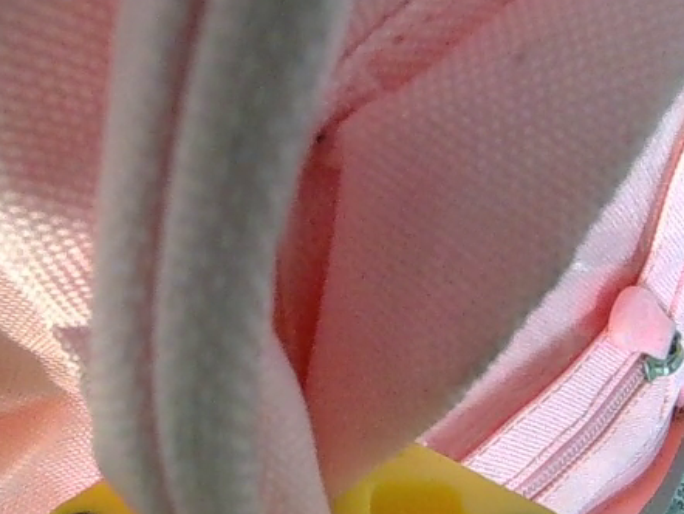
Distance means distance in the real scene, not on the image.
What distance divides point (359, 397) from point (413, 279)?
0.015 meters

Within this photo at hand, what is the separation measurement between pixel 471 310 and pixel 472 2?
3.5cm

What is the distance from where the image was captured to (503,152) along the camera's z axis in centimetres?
6.9

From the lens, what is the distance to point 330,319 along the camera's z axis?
73mm

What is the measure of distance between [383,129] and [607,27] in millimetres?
28

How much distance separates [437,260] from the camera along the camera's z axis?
0.231ft

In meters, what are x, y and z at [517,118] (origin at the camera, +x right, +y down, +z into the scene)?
(0.020, -0.016, 0.069)

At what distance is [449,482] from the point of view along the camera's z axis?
0.074 m

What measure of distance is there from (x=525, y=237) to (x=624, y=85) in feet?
0.068

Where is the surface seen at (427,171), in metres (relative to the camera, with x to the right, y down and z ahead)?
(0.010, -0.010, 0.070)

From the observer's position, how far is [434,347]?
0.232 ft

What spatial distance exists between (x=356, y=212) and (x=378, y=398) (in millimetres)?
22

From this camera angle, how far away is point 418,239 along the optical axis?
0.071m

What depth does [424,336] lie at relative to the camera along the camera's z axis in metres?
0.071

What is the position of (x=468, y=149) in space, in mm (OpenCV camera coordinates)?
(14, -12, 69)

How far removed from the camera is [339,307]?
0.238 ft

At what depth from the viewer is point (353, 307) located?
2.85 inches

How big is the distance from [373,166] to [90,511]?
0.049 metres
